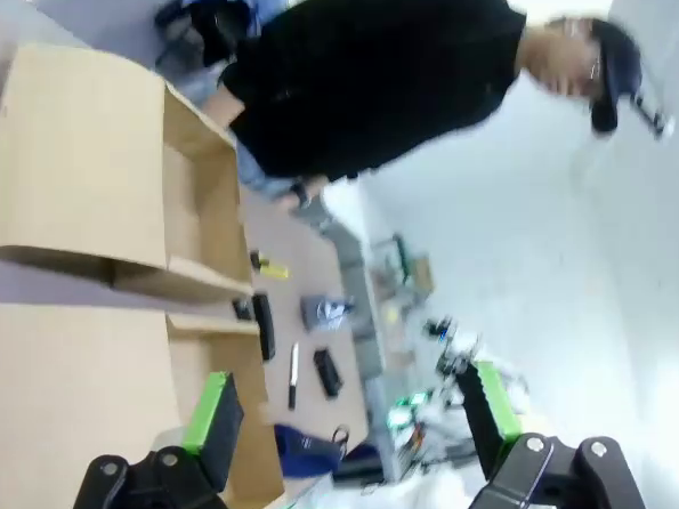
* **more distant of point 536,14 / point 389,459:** point 536,14
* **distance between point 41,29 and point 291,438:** 0.67 meters
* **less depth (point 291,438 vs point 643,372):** point 291,438
